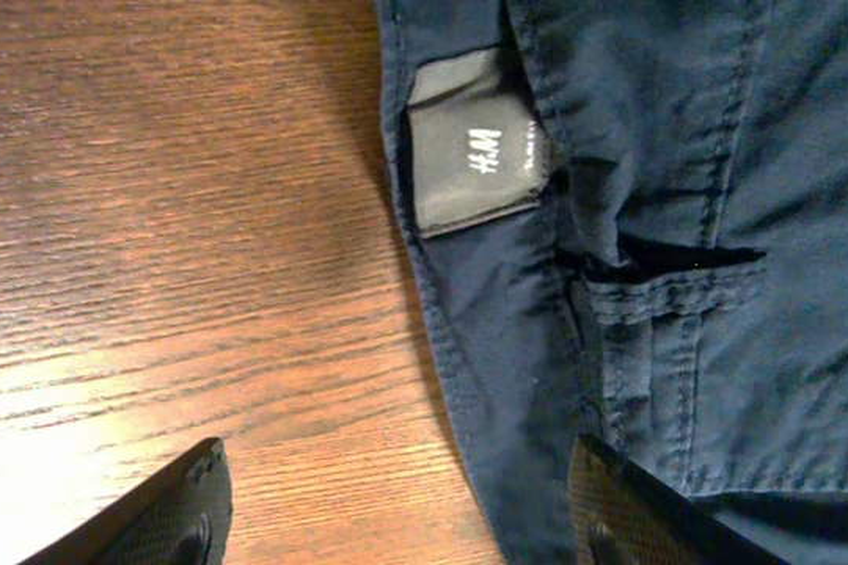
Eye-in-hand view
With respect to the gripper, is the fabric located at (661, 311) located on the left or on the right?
Right
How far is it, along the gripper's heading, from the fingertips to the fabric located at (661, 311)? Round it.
Approx. 5 cm
